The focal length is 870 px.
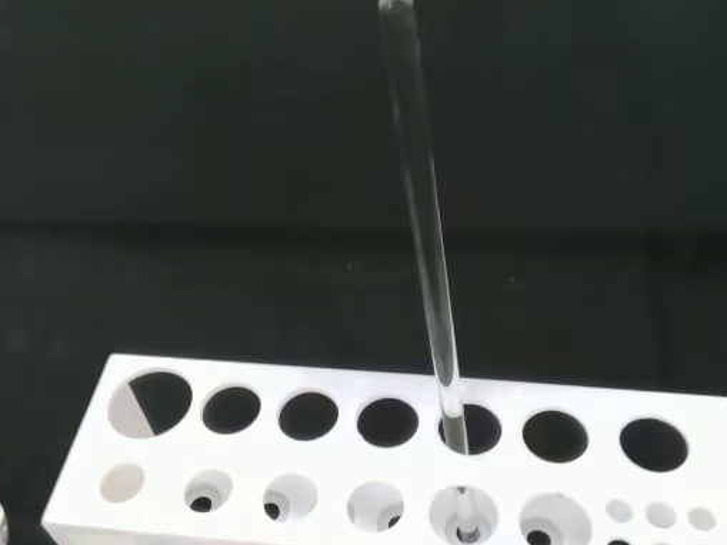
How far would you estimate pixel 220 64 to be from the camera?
607 millimetres

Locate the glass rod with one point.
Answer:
[426, 226]

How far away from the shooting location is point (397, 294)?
0.455m

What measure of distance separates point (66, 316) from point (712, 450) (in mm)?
326

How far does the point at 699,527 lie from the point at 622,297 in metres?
0.185

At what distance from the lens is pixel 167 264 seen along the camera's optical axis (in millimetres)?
483

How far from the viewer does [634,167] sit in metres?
0.505

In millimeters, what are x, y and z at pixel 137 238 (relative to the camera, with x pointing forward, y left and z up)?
(499, 129, 19)

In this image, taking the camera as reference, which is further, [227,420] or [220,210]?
[220,210]

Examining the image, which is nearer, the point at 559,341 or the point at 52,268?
the point at 559,341

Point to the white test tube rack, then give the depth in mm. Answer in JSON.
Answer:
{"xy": [313, 511], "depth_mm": 283}

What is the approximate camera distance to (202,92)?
58.8 cm

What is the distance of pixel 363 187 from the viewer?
0.512 metres

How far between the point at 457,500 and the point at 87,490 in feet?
0.412

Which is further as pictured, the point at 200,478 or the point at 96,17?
the point at 96,17

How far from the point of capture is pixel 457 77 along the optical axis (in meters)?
0.575

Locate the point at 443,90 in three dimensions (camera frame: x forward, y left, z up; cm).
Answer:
(56.7, -5.2, 11.8)

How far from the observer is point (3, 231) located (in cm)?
51.2
